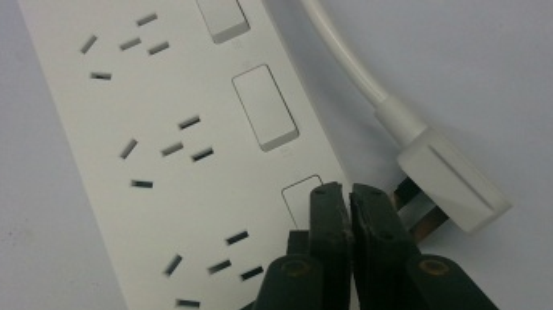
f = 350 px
Check whether the switch near 266,110 measures more than 25 mm from side to side.
no
What depth would a depth sensor at the camera report for the switch near 266,110 in mm? A rough figure will do.
approximately 120 mm
